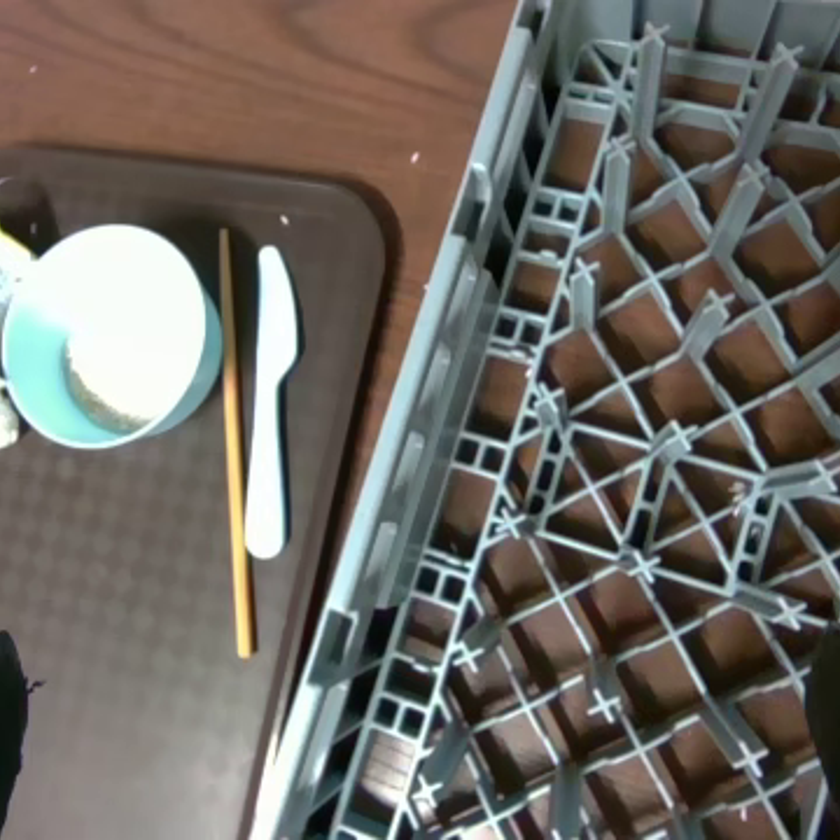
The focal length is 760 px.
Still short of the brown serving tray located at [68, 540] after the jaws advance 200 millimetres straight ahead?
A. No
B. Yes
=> B.
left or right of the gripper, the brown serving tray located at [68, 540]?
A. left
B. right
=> A.
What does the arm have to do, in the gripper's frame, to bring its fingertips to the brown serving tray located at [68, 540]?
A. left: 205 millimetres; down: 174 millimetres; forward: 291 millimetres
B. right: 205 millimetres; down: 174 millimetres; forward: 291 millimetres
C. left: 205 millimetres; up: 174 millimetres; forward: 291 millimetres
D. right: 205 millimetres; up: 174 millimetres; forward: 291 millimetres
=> A.
